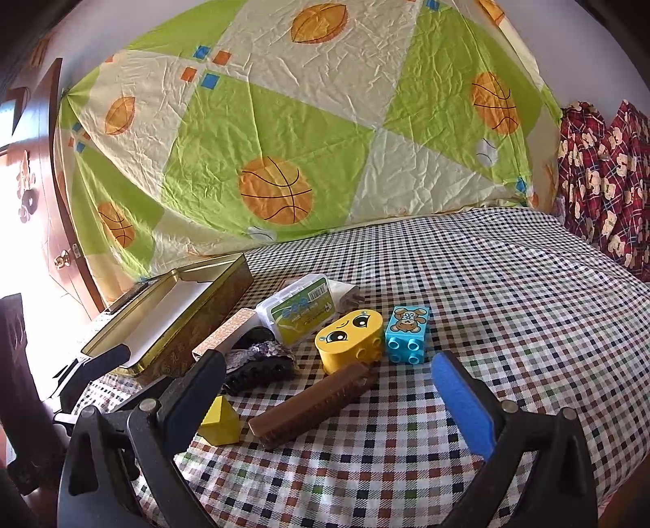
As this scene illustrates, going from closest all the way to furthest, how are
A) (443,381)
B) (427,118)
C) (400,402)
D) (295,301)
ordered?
1. (443,381)
2. (400,402)
3. (295,301)
4. (427,118)

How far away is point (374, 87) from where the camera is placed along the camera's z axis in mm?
390

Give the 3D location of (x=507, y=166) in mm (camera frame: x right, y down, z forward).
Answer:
(417, -263, 425)

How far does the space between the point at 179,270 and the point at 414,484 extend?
0.528 metres

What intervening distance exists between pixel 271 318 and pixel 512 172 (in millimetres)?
599

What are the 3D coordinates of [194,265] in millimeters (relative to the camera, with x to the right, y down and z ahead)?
(-270, -30, 452)

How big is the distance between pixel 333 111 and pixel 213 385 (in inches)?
19.99

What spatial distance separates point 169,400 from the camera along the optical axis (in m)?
0.066

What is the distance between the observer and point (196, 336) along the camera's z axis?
0.869ft

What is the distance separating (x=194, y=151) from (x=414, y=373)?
0.586 metres

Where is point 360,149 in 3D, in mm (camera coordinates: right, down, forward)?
(65, -264, 454)

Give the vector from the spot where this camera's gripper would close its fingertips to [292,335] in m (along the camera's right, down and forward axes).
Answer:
(-0.035, 0.017, 0.106)

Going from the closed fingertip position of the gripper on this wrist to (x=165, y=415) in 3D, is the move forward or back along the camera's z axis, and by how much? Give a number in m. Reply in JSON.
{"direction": "back", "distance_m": 0.070}

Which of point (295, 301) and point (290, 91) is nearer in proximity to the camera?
point (295, 301)

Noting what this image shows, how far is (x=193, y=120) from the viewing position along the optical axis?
418 millimetres

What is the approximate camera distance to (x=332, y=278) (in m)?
0.366

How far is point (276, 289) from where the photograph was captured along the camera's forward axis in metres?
0.375

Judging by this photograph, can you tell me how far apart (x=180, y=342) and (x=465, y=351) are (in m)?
0.286

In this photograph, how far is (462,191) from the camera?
0.471 meters

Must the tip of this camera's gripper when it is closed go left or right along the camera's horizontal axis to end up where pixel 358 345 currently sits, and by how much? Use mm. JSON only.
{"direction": "right", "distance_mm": 22}

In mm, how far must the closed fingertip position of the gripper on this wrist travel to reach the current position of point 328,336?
72

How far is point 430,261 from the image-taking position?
34.3 cm

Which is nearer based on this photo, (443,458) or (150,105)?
(443,458)

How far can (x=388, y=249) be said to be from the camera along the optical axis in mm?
417

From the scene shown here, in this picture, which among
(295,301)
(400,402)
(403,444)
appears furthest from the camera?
(295,301)

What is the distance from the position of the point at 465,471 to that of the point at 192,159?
25.96 inches

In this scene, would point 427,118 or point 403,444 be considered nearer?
point 403,444
